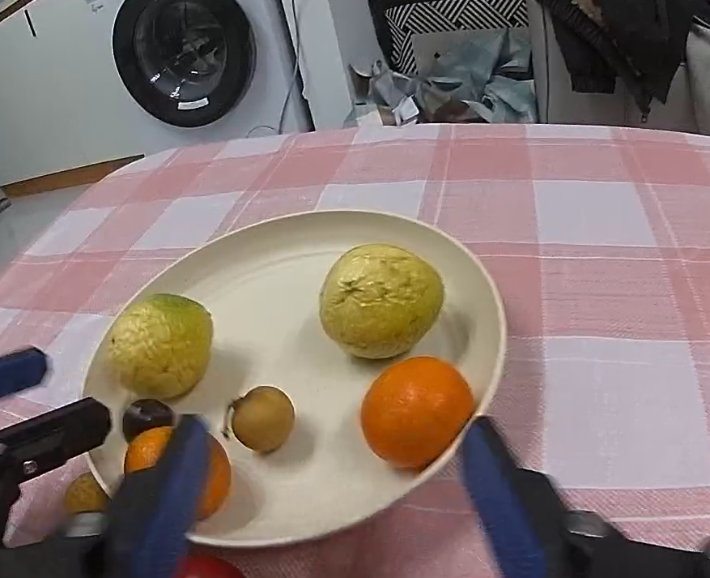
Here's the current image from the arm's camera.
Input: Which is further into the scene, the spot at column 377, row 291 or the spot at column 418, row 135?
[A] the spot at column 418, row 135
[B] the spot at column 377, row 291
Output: A
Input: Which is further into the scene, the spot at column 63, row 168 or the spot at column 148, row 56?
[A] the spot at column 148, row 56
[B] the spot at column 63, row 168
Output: B
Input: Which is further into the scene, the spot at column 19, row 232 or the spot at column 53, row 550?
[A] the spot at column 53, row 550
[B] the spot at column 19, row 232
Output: B
